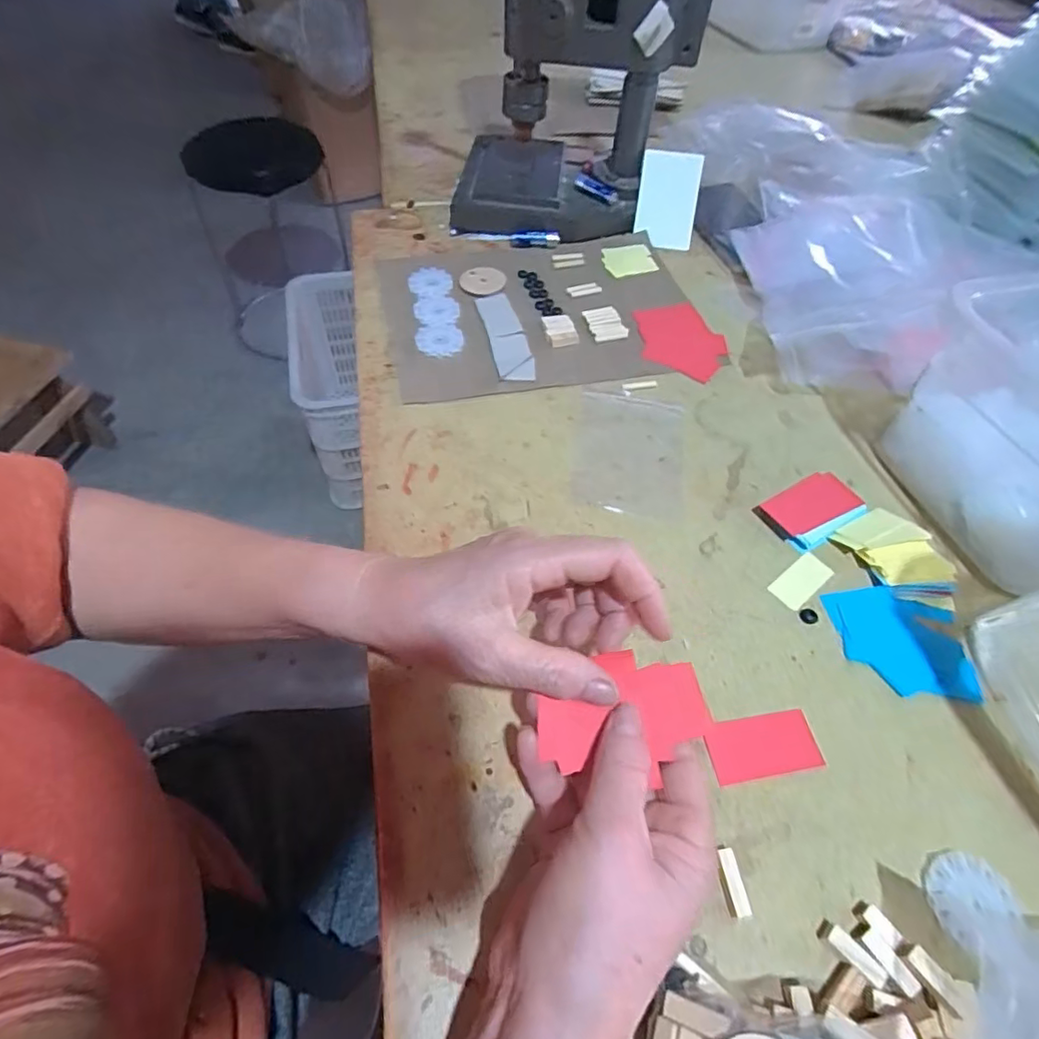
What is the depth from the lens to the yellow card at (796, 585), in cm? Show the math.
Edge pixels: (780, 602), (821, 561)
Actual size parallel to the image plane ≈ 3.7 cm
Size in pixels = sqrt((821 - 780)^2 + (602 - 561)^2) = 58 px
Focal length ≈ 570 px
Depth = focal length * actual size / size in pixels = 570 * 3.7 / 58 = 36.4 cm
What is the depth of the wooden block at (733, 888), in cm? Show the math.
Edge pixels: (723, 846), (743, 919)
Actual size parallel to the image plane ≈ 3.5 cm
Size in pixels = sqrt((743 - 723)^2 + (919 - 846)^2) = 76 px
Depth = focal length * actual size / size in pixels = 570 * 3.5 / 76 = 26.2 cm
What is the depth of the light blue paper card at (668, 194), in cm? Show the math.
Edge pixels: (674, 151), (660, 249)
Actual size parallel to the image plane ≈ 10.3 cm
Size in pixels = sqrt((674 - 660)^2 + (249 - 151)^2) = 99 px
Depth = focal length * actual size / size in pixels = 570 * 10.3 / 99 = 59.3 cm
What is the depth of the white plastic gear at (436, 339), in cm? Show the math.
Edge pixels: (414, 341), (464, 341)
Actual size parallel to the image plane ≈ 4.2 cm
Size in pixels = 464 - 414 = 50 px
Depth = focal length * actual size / size in pixels = 570 * 4.2 / 50 = 47.9 cm
